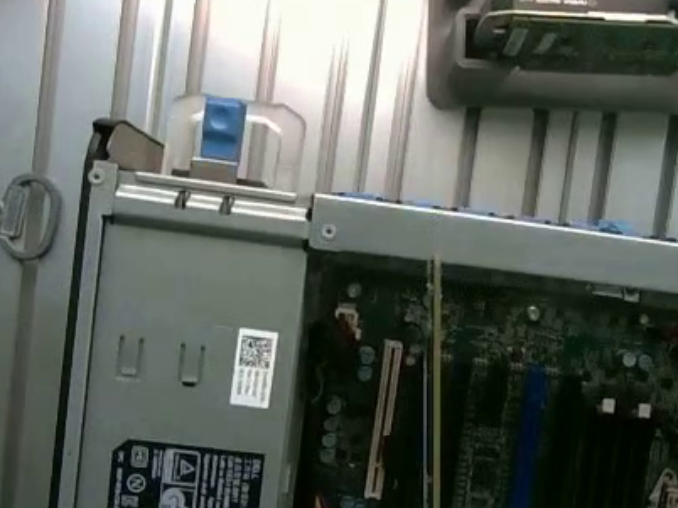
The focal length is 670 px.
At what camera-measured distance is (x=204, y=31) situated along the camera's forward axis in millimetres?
386

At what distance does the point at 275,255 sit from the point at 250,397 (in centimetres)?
4.8

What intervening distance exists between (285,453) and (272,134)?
0.114 metres

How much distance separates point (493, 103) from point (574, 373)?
0.159 meters

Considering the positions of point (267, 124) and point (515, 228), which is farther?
point (267, 124)

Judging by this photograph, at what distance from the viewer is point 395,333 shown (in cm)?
36.4

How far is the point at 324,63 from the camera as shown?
0.384m

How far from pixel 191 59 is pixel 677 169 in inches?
11.26

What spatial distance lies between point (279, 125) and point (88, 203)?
0.239 feet

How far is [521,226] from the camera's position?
21.4 centimetres

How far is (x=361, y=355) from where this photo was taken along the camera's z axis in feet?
1.174

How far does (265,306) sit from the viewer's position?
22.0 cm

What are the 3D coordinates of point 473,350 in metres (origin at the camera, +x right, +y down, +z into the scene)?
(0.075, 0.054, 0.364)

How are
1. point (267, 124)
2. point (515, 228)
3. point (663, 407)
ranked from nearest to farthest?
point (515, 228), point (267, 124), point (663, 407)

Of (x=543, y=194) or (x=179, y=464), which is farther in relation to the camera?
(x=543, y=194)

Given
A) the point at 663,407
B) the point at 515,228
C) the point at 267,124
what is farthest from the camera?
the point at 663,407

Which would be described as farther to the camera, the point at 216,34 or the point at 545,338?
the point at 216,34

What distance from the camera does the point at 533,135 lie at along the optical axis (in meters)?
0.383

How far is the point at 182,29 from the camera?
387 mm

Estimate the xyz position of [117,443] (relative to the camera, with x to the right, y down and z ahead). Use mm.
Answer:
(-73, 63, 220)

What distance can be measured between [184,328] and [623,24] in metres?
0.237

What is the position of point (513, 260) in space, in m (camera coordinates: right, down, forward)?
(0.057, 0.002, 0.214)

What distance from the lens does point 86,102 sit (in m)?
0.386
